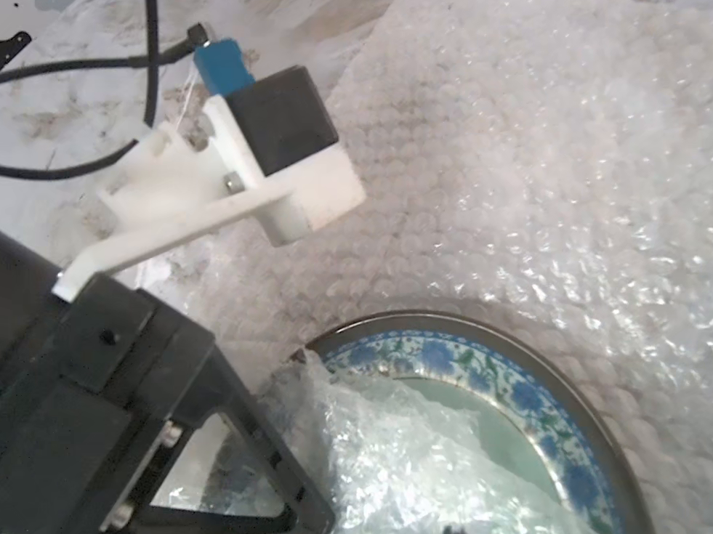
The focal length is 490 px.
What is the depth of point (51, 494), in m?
0.095
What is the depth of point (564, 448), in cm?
15.8
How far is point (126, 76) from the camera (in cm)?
31.7
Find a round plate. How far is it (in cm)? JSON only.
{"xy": [453, 357], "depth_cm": 18.0}
